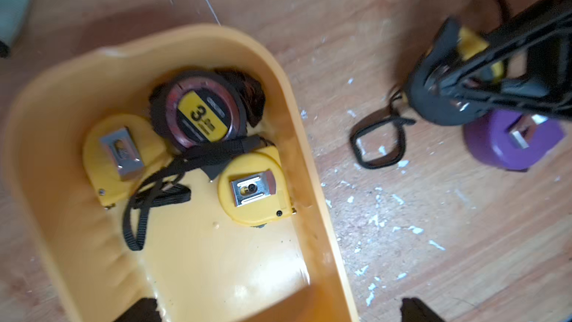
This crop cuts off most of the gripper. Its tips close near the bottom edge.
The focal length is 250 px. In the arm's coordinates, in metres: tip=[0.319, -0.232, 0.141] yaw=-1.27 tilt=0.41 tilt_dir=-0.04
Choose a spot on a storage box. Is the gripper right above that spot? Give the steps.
Storage box: at (50, 223)
Spot straight below the gripper: (254, 226)
Offset right in the image ≈ -0.123 m
Offset up in the image ≈ 0.017 m
Image right, in the arm's axes = (cos(yaw), sin(yaw)) = (cos(-1.27), sin(-1.27)) = (0.296, -0.955)
Image up, in the arm's axes = (-sin(yaw), cos(yaw)) = (0.955, 0.296)
Move = offset right · image right + offset up · image up = -0.123 · (0.296, -0.955) + 0.017 · (0.955, 0.296) = (-0.020, 0.122) m
Goal = tip + move = (0.319, -0.232) + (-0.020, 0.122) = (0.299, -0.110) m
Distance to move = √((-0.020)² + 0.122²) = 0.124 m
Lined up (within 0.02 m)? 0.124 ≥ 0.02, so no
